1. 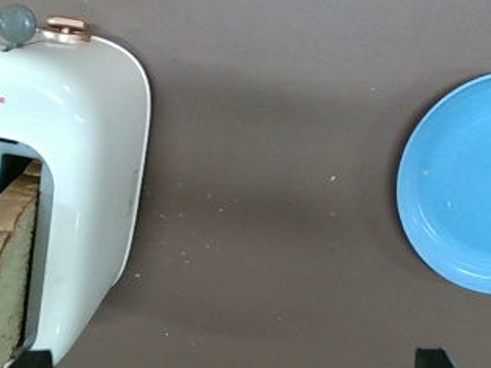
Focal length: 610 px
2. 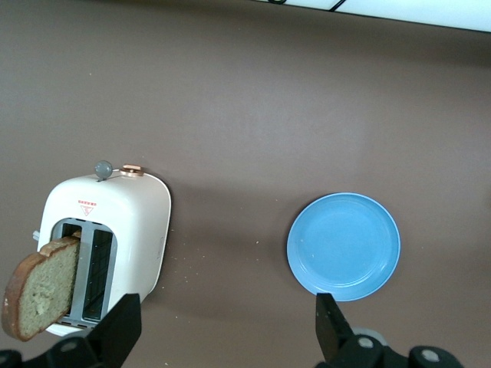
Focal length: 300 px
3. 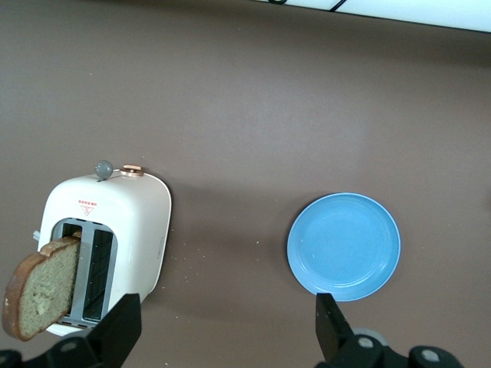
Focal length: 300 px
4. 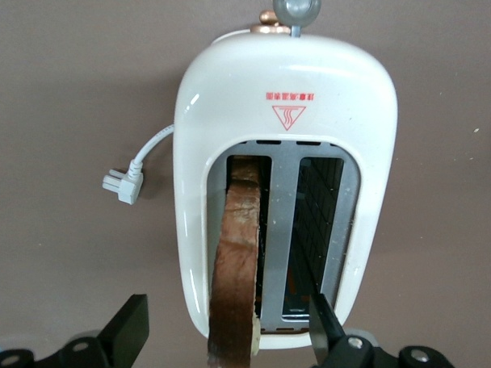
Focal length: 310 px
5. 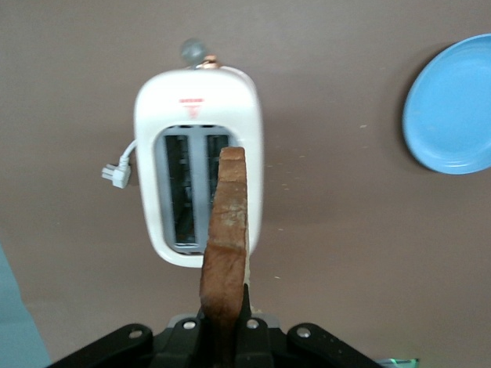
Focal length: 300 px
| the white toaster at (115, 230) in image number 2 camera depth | 37.9 centimetres. |
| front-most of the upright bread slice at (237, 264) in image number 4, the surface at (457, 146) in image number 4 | The upright bread slice at (237, 264) in image number 4. |
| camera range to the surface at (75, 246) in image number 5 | 52.3 centimetres. |
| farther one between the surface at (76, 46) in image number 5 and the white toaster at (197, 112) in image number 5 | The surface at (76, 46) in image number 5. |
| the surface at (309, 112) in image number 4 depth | 15.9 centimetres. |
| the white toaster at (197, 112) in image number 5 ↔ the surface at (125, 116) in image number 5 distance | 20.9 centimetres. |
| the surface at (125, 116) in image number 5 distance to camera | 44.7 centimetres. |
